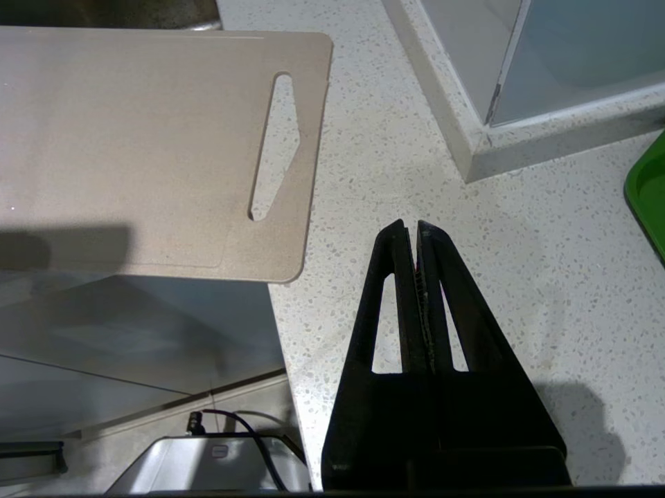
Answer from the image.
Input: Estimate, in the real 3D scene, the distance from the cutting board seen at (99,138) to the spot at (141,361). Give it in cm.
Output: 42.3 cm
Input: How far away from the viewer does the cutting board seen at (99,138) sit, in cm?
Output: 40.5 cm
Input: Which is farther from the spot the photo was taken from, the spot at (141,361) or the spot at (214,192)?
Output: the spot at (141,361)
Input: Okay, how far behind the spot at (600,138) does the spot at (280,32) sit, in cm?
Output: 9.0 cm
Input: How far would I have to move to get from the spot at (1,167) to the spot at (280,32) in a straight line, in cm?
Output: 27.5 cm
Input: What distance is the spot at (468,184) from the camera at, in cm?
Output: 35.7 cm
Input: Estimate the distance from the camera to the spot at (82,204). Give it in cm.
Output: 38.0 cm
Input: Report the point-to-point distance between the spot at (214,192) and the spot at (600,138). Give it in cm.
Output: 32.4 cm
